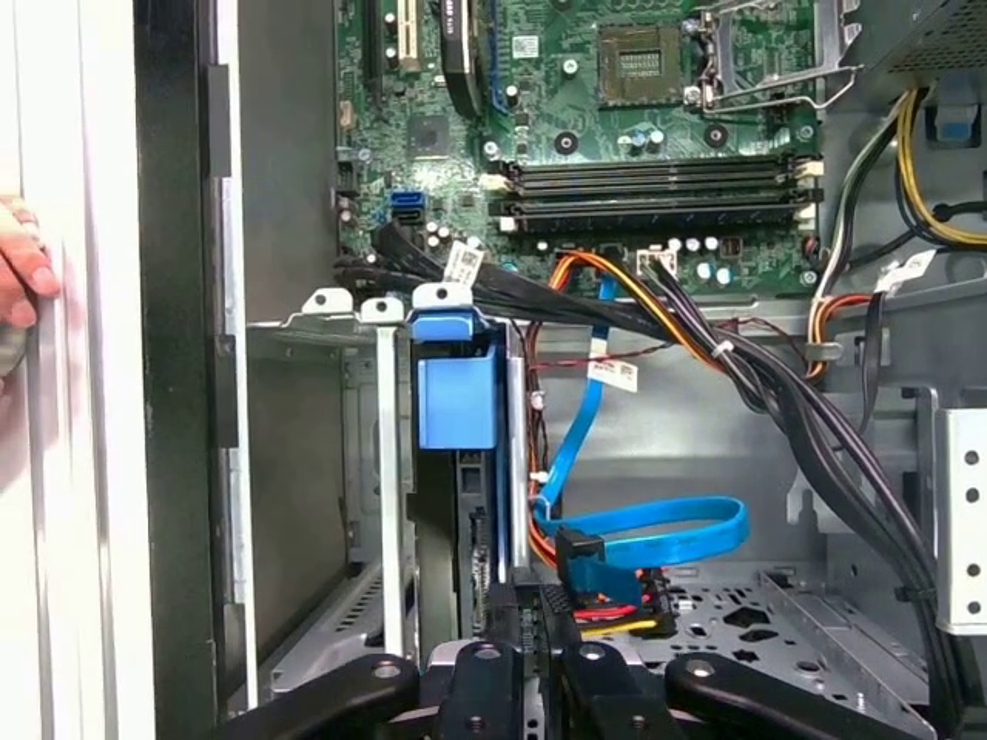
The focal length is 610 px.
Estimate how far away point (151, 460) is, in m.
0.168
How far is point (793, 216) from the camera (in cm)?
28.9
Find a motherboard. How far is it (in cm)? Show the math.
Pixel: (526, 130)
Opposite edges: (338, 148), (818, 148)
Size in pixels = 818 − 338 = 480 px
Physical size ≈ 24.5 cm
Distance from the camera = focal length × physical size ÷ size in pixels = 610 × 24.5 ÷ 480 = 31.1 cm
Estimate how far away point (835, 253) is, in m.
0.296
